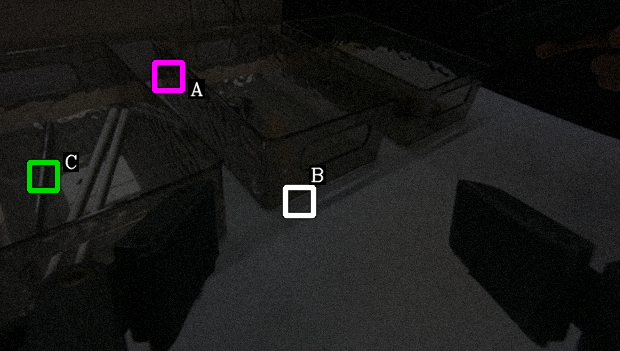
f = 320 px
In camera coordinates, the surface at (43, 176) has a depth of 0.28 m.
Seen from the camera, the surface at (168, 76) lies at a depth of 0.37 m.
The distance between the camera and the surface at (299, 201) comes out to 0.30 m.
